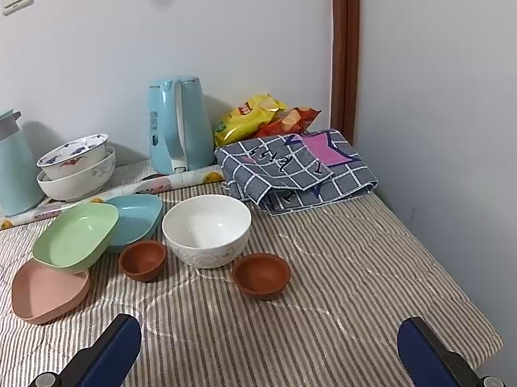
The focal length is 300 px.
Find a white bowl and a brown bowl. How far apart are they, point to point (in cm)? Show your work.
White bowl: at (208, 230), depth ≈ 44.5 cm
Brown bowl: at (262, 276), depth ≈ 39.1 cm
Gap across the image ≈ 10.2 cm
Depth gap = 44.5 - 39.1 = 5.4 cm
Straight-line distance = √(gap across the image² + depth gap²) = √(10.2² + 5.4²) = 11.5 cm
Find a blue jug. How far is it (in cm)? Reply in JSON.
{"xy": [180, 130], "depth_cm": 52.4}
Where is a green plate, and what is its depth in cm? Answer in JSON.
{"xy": [77, 239], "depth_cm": 41.3}
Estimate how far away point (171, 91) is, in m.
0.48
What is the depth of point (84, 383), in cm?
6.4
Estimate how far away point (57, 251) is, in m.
0.39
